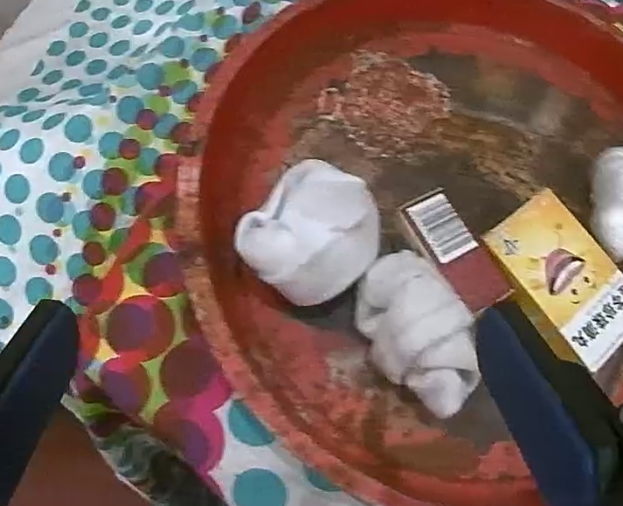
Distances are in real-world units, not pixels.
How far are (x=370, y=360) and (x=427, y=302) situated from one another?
0.050m

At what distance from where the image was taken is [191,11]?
0.490 metres

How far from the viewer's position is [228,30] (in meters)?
0.431

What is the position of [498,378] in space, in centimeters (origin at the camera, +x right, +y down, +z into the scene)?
(3.9, 2.7, 10.6)

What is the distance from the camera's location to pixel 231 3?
432mm

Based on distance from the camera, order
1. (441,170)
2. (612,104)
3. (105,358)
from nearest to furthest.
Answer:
(105,358) → (441,170) → (612,104)

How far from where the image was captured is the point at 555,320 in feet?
0.744

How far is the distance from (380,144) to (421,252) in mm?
84

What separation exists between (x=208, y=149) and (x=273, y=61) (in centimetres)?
8.1

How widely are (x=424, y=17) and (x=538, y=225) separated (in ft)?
0.573

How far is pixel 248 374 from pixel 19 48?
502 mm

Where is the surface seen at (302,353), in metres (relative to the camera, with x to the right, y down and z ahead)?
(-0.004, 0.047, 0.247)

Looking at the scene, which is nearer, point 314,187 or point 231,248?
point 314,187

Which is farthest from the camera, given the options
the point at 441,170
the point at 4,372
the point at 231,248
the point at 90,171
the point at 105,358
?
the point at 90,171

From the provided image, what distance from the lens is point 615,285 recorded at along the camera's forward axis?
234 mm

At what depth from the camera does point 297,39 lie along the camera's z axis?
0.301 meters

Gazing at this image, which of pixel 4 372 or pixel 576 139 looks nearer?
pixel 4 372

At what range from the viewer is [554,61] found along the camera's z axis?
336mm

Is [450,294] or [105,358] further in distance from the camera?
[105,358]

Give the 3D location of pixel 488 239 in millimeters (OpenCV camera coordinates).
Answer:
(82, -4, 243)

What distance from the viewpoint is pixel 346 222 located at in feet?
0.741

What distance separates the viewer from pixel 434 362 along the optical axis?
21.0cm

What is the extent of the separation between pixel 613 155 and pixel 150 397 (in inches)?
10.69
